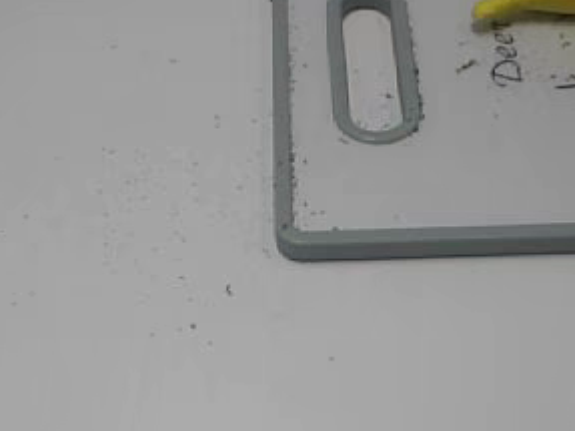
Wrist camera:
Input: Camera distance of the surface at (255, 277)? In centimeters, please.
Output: ~40.1 cm
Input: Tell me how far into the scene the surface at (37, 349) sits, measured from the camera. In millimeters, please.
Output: ~384 mm
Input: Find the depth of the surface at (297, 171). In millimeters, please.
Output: ~431 mm
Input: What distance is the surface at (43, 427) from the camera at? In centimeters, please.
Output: ~36.2 cm
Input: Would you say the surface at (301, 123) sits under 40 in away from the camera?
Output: Yes
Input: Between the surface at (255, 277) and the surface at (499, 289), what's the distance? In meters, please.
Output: ~0.099 m
